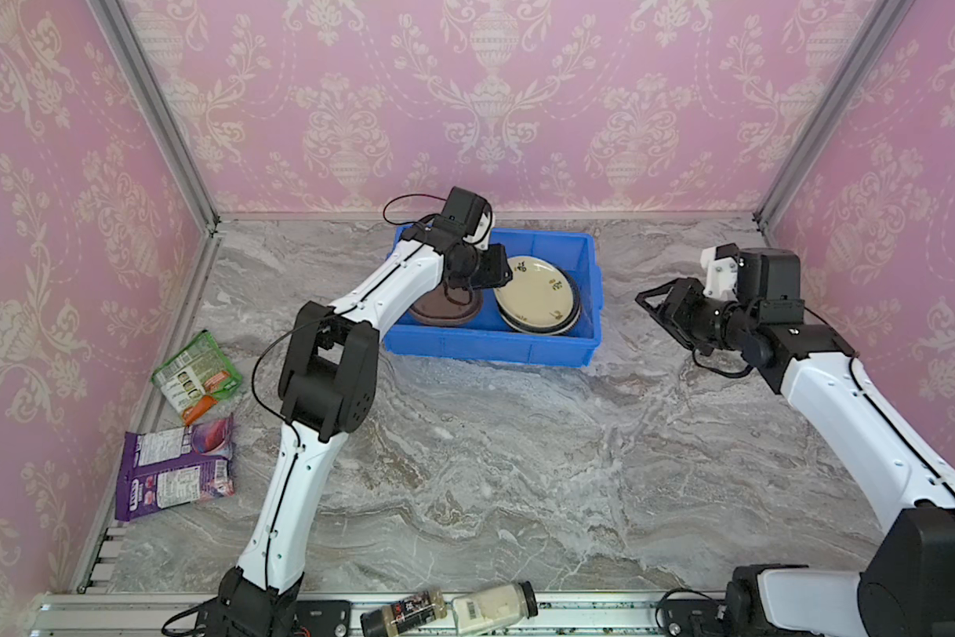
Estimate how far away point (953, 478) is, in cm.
44.5
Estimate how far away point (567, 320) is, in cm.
102.8
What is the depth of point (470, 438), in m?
0.929
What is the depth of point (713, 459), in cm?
90.1
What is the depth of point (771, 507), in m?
0.855
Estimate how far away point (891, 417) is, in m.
0.501
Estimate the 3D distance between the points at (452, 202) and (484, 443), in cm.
38.3
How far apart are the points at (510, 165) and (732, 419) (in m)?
0.608
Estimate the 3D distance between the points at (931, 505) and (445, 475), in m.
0.605
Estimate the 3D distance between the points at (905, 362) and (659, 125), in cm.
55.5
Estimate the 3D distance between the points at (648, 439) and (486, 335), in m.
0.304
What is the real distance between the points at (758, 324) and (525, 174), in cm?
63.0
